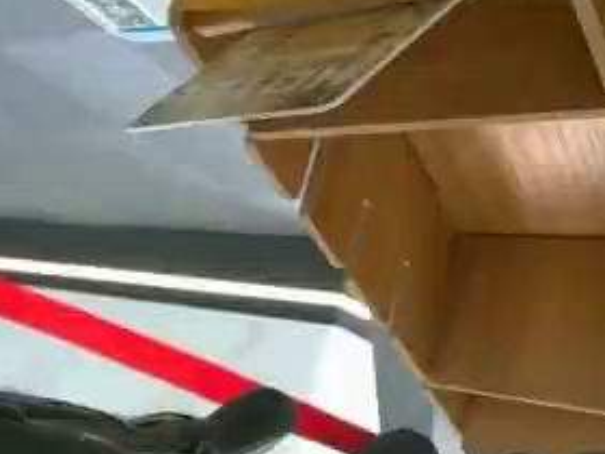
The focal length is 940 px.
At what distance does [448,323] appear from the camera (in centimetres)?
29.6

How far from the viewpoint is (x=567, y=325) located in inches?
10.60

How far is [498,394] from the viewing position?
274 mm

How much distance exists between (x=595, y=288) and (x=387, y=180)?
0.069 metres

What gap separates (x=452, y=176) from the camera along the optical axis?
28.8 cm

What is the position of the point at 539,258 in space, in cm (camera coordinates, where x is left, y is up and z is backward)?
(-7.4, -1.0, -28.4)

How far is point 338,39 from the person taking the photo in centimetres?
18.0

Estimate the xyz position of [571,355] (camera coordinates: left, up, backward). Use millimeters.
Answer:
(-78, -37, -264)

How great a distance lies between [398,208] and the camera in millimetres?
282

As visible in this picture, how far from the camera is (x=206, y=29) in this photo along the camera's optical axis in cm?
22.0

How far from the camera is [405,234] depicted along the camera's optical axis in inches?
11.21

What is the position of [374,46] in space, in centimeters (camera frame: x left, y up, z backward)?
(-1.3, 3.2, -16.7)

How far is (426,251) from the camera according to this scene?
0.294 meters
